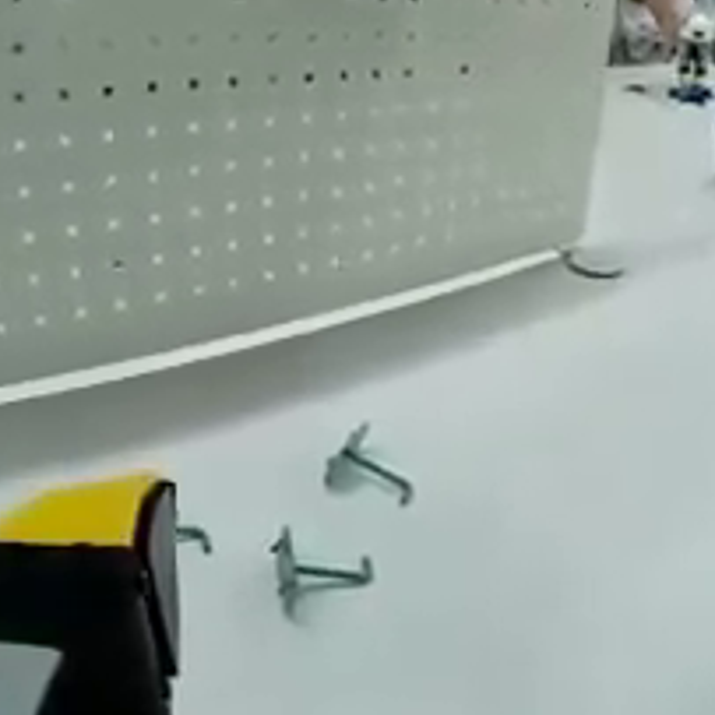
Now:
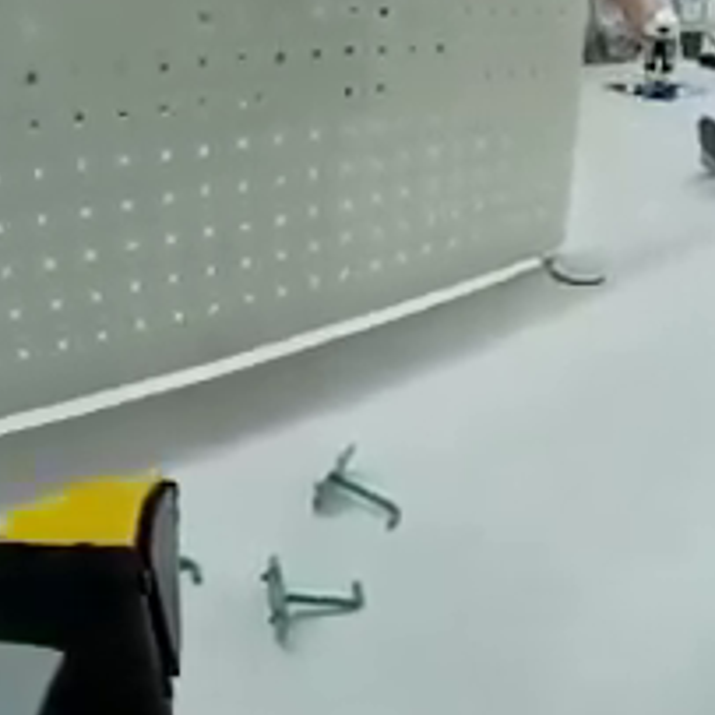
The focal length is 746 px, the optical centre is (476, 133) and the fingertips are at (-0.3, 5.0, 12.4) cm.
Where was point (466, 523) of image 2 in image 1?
[478, 508]
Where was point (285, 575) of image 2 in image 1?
[295, 546]
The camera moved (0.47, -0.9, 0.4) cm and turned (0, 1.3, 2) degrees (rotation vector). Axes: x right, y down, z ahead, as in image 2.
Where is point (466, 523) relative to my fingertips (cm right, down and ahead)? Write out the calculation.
Match in image 1: (478, 508)
Lens distortion: too large to triangulate
Depth by eye: about 34.1 cm
Right of the camera: about -0.5 cm
Down from the camera: about 19.7 cm
From the fingertips = (right, down, depth) - fingertips = (-0.5, 19.7, 34.1) - (-0.3, 5.0, 12.4) = (-0.2, 14.7, 21.7) cm
Would the fingertips close on that exact spot? no
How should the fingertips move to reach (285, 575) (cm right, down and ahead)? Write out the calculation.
Match in image 1: (295, 546)
Lens distortion: too large to triangulate
Depth by eye: about 29.3 cm
Right of the camera: about -8.8 cm
Down from the camera: about 20.4 cm
From the fingertips = (right, down, depth) - fingertips = (-8.8, 20.4, 29.3) - (-0.3, 5.0, 12.4) = (-8.5, 15.4, 16.9) cm
Would the fingertips close on that exact spot? no
